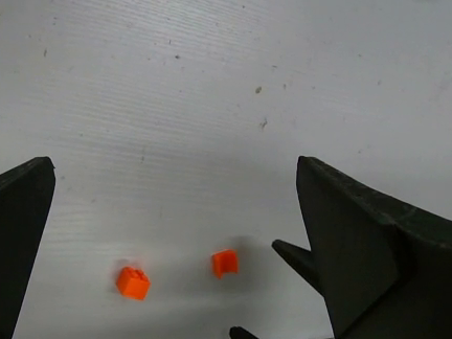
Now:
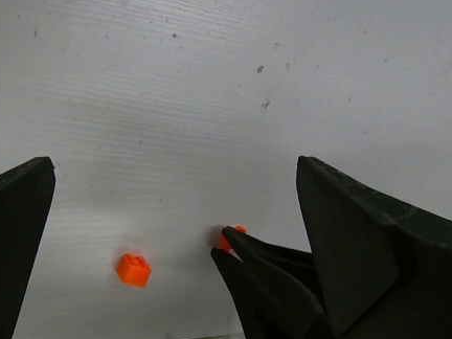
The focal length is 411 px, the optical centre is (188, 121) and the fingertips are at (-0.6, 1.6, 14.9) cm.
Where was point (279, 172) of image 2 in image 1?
[276, 189]
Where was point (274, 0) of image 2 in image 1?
[273, 24]
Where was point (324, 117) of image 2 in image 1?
[320, 137]
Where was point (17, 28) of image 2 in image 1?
[27, 47]
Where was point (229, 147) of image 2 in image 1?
[228, 164]
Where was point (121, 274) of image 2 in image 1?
[121, 287]
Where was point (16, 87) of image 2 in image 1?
[24, 103]
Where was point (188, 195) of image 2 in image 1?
[188, 210]
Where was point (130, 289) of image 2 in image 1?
[129, 302]
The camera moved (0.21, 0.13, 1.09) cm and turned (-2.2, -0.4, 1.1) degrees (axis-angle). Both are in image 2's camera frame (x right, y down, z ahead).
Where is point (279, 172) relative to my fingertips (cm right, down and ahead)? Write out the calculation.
Same point in image 1: (276, 189)
Lens distortion: small
Corrected for the turn = (276, 189) rotated by (2.2, 0.4, -1.1) degrees = (280, 171)
Shift in x = 280 - 279 = 1 px, too small to triangulate
Depth by eye ≈ 31.7 cm
Right of the camera = (x - centre x) * depth / focal length = (279 - 188) * 31.7 / 411 = 7.0 cm
Down from the camera = (y - centre y) * depth / focal length = (172 - 121) * 31.7 / 411 = 3.9 cm
From the fingertips = (right, down, depth) - fingertips = (7.0, 3.9, 31.7) - (-0.6, 1.6, 14.9) = (7.6, 2.3, 16.8) cm
Between the fingers? no
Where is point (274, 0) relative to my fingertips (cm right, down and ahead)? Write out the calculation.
Same point in image 1: (273, 24)
Lens distortion: small
Corrected for the turn = (273, 24) rotated by (2.2, 0.4, -1.1) degrees = (275, 5)
Shift in y = 5 - 0 = 5 px, too small to triangulate
Depth by eye ≈ 29.3 cm
Right of the camera = (x - centre x) * depth / focal length = (274 - 188) * 29.3 / 411 = 6.1 cm
Down from the camera = (y - centre y) * depth / focal length = (0 - 121) * 29.3 / 411 = -8.6 cm
From the fingertips = (right, down, depth) - fingertips = (6.1, -8.6, 29.3) - (-0.6, 1.6, 14.9) = (6.7, -10.2, 14.4) cm
Between the fingers? no
